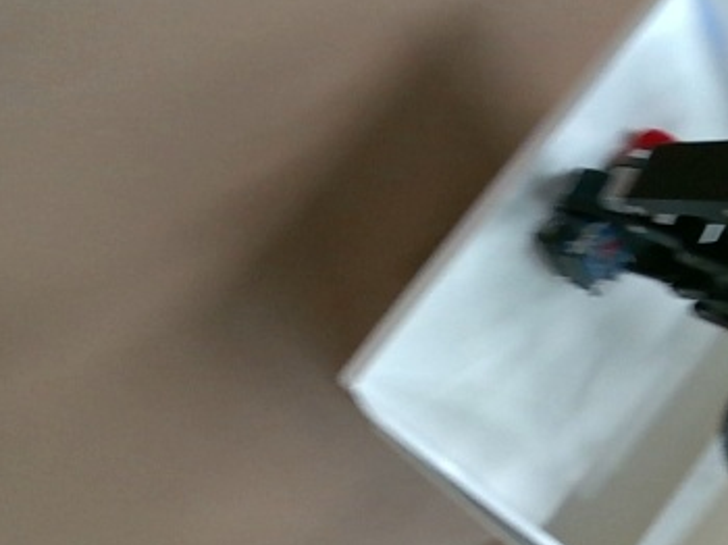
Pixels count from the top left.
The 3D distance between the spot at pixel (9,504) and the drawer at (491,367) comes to 27.1 centimetres.
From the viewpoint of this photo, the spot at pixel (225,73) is 42.5 centimetres away.
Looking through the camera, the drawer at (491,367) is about 42.5 centimetres away.
